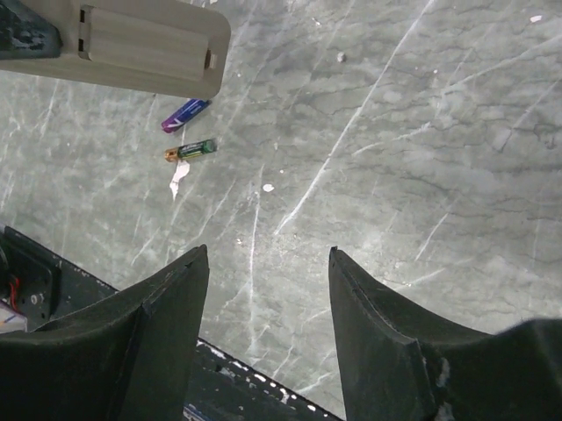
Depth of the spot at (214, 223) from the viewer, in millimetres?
Maybe 288 mm.
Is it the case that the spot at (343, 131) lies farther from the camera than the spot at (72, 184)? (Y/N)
N
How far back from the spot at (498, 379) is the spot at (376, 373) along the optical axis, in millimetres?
33 mm farther.
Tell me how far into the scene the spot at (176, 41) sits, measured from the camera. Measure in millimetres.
196 mm, roughly.
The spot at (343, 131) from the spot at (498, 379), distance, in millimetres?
It comes to 205 mm.
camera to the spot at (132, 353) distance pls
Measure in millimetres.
Estimated at 74 mm.
